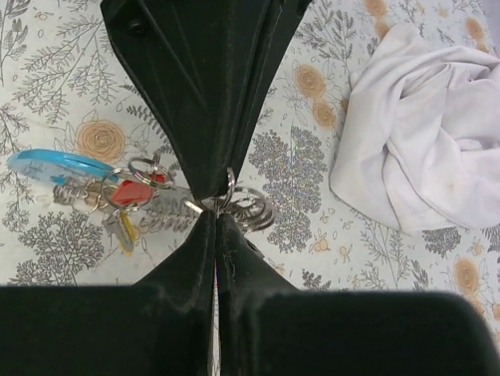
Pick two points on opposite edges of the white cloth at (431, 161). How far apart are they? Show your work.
Physical size ≈ 20.7 cm
Edges: (418, 230), (455, 47)
Size in the image = √((455 − 418)² + (230 − 47)²) = 187 px
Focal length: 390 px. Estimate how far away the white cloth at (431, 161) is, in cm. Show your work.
Distance = focal length × physical size ÷ size in the image = 390 × 20.7 ÷ 187 = 43.2 cm
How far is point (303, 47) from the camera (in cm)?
43.7
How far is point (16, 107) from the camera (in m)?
0.302
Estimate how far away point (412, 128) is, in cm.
41.8
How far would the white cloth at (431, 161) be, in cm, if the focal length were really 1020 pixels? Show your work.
Distance = focal length × physical size ÷ size in the image = 1020 × 20.7 ÷ 187 = 112.9 cm
